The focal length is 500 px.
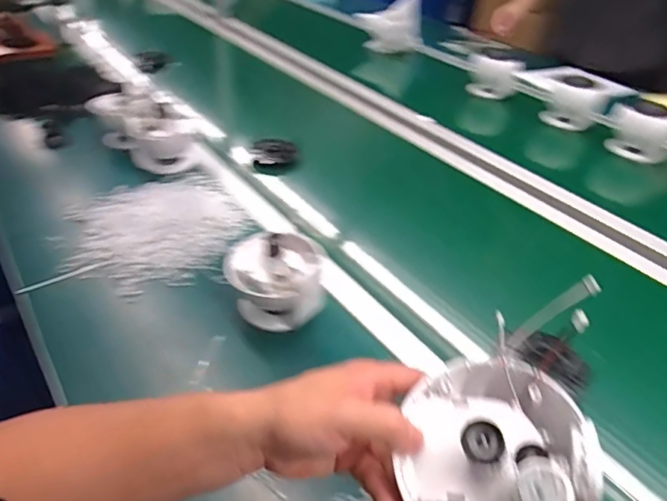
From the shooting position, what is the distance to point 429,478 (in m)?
0.315

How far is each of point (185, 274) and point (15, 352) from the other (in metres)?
0.394

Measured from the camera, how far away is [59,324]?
0.631 m

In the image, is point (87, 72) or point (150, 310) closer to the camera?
point (150, 310)

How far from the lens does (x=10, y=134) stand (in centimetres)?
99.3

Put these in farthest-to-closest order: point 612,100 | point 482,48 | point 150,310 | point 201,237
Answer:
point 482,48 → point 612,100 → point 201,237 → point 150,310

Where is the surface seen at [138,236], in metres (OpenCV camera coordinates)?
(-0.292, -0.021, 0.741)

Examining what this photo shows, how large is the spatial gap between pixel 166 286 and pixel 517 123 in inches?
42.04

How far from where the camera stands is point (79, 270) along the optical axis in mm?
691

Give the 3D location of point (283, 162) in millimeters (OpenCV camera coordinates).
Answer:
(-99, -174, 980)

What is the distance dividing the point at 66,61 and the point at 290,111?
65.4 centimetres

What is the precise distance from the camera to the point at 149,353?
2.180 ft

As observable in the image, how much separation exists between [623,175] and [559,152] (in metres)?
0.163

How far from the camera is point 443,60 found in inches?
58.55

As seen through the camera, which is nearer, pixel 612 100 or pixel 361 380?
pixel 361 380

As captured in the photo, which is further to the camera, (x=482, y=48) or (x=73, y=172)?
(x=482, y=48)

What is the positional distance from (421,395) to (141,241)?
53.7 centimetres

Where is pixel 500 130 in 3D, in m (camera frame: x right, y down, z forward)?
(0.475, -0.340, 1.407)

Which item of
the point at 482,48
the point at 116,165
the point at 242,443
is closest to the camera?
the point at 242,443

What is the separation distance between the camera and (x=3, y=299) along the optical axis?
118.2 centimetres

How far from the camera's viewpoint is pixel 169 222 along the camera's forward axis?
76.4cm

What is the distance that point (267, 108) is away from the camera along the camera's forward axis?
1.640 metres

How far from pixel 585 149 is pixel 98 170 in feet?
3.661
